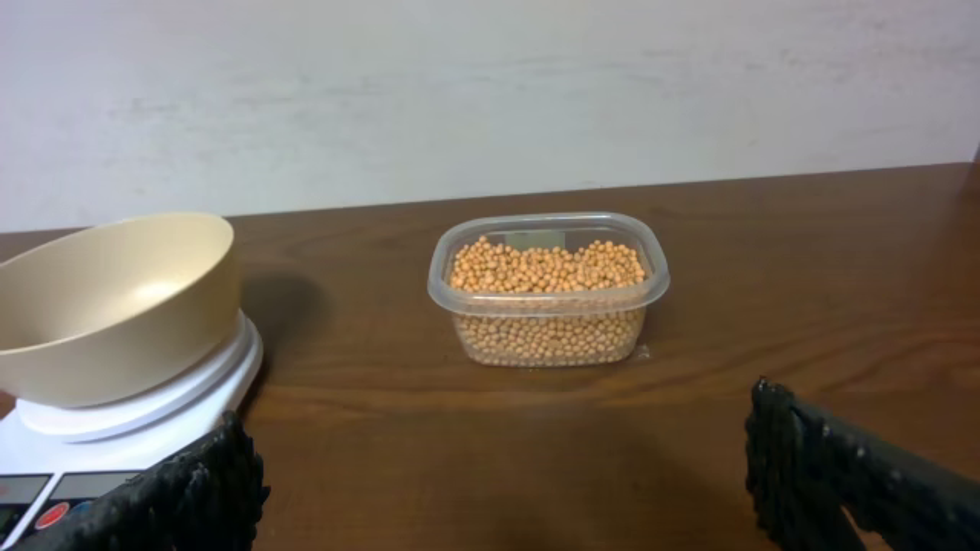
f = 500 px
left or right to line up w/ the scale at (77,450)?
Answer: That's left.
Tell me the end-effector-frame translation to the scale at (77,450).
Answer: Move the gripper 245 mm to the left, 148 mm down and 150 mm forward.
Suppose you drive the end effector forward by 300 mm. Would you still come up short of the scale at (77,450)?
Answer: no
